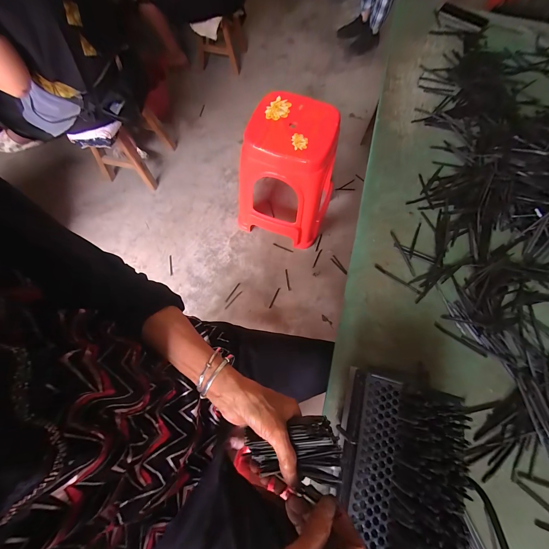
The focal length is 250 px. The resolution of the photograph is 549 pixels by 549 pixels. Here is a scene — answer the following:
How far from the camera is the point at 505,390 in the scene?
0.433 metres

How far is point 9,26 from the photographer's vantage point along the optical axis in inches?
25.11

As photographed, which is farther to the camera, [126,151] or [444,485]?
[126,151]

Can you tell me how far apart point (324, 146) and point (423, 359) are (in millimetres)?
655

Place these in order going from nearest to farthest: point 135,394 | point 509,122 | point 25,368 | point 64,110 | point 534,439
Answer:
1. point 25,368
2. point 135,394
3. point 534,439
4. point 509,122
5. point 64,110

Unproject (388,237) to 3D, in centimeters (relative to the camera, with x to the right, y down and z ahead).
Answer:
(24.9, -8.1, 53.7)

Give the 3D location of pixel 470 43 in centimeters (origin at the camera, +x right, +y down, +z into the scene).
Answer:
(60.5, -71.3, 75.9)

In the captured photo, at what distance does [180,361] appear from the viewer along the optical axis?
32.5 cm

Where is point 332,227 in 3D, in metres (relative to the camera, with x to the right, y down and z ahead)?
(0.291, -0.238, 1.235)

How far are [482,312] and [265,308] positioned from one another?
0.756 m

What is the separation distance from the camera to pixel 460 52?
2.505ft

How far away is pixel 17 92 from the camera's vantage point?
71.9 cm

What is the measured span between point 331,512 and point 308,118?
0.957 metres

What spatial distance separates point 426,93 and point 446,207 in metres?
0.359

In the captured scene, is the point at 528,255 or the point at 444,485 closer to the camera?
the point at 444,485

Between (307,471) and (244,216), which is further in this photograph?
(244,216)

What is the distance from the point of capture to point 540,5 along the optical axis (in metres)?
1.094

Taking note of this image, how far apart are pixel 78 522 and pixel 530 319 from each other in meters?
0.733

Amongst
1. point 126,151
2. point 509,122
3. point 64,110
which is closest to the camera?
point 509,122

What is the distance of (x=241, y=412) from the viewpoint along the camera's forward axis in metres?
0.292

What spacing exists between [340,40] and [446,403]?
1.955m

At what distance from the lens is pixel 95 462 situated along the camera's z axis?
20.5cm

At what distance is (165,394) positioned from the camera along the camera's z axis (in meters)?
0.344
